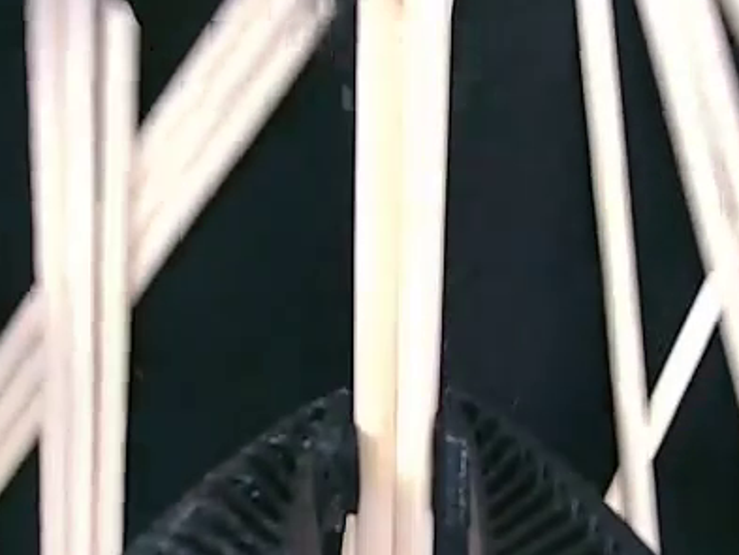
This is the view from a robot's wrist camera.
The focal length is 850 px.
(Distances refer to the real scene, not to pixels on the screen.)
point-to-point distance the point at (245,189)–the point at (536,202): 62 mm
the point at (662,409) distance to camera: 183 mm
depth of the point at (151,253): 186 mm
